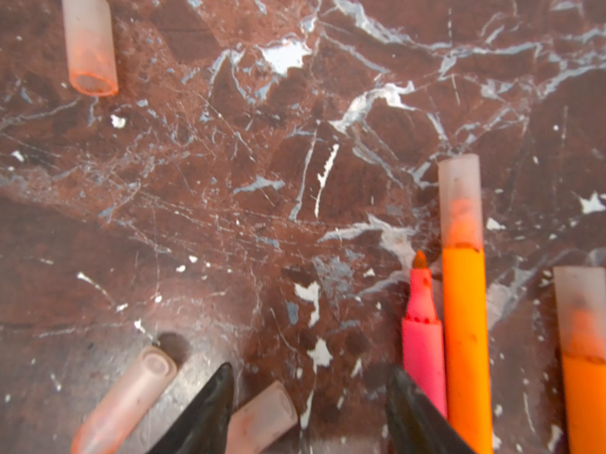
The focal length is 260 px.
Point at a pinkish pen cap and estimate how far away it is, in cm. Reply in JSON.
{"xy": [146, 379], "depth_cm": 9.5}
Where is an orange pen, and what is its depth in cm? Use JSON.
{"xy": [459, 174], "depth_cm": 10.4}
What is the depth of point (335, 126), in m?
0.116
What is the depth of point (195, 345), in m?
0.106
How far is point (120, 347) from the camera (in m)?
0.105
